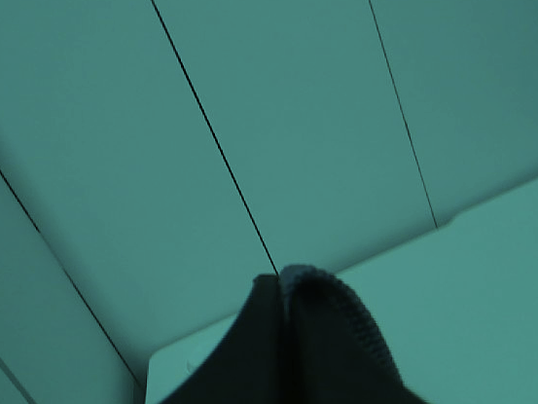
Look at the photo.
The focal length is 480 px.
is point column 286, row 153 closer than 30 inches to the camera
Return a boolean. false
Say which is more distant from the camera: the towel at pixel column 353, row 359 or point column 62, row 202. point column 62, row 202
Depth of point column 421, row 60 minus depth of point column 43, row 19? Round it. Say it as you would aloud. seven inches
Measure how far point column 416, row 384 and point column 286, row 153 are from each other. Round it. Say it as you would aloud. twenty inches
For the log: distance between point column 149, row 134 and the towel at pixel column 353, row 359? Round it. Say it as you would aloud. thirty-six inches
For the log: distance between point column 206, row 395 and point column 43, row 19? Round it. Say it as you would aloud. thirty-seven inches
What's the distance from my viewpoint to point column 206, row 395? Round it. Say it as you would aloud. three inches
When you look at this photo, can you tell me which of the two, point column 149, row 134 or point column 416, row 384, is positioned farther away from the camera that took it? point column 149, row 134
